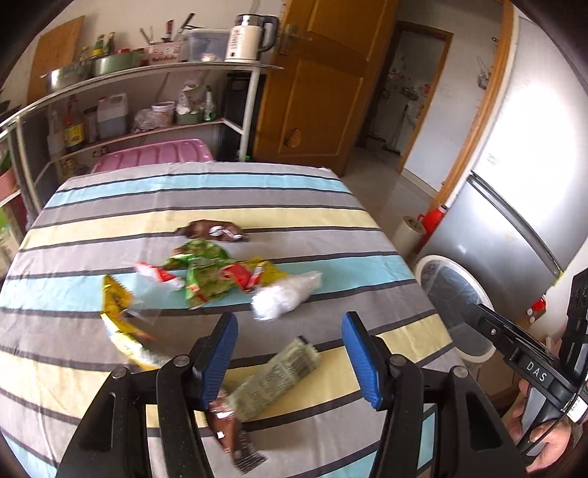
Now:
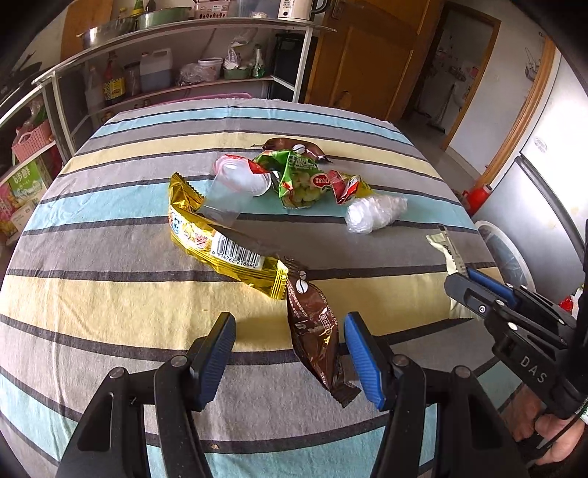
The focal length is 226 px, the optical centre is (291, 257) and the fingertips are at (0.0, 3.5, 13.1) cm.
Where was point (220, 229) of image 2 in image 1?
[140, 338]
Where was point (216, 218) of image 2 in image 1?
[140, 321]
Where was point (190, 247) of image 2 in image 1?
[122, 350]
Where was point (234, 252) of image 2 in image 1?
[151, 358]
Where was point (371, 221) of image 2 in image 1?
[276, 309]
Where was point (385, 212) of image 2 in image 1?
[289, 299]
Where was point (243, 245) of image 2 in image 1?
[157, 352]
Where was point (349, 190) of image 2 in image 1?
[253, 281]
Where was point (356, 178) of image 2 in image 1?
[260, 267]
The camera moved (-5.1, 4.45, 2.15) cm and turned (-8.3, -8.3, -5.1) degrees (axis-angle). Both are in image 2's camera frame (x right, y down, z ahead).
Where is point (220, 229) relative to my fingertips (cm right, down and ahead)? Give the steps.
Match in image 1: (140, 338)
Lens distortion: too large to triangulate
Estimated depth ≈ 12.4 cm
Right of the camera ≈ -4.1 cm
Down from the camera ≈ -1.6 cm
From the fingertips = (right, down, depth) - fingertips = (-4.1, -1.6, 12.4) - (0.0, 3.5, 13.1) = (-4.1, -5.1, -0.7) cm
Between the fingers? no
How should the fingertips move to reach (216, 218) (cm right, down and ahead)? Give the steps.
Match in image 1: (140, 321)
Lens distortion: too large to triangulate
Estimated depth ≈ 15.0 cm
Right of the camera ≈ -5.2 cm
Down from the camera ≈ -2.7 cm
From the fingertips = (right, down, depth) - fingertips = (-5.2, -2.7, 15.0) - (0.0, 3.5, 13.1) = (-5.2, -6.2, 1.9) cm
Between the fingers? no
